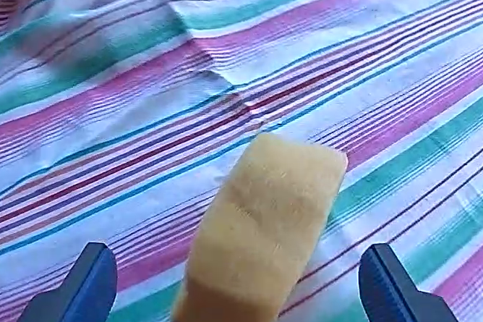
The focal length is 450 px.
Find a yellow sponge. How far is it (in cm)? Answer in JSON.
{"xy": [260, 230], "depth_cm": 13.4}
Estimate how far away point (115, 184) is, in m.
0.201
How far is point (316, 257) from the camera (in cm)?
18.5
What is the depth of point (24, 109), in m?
0.223
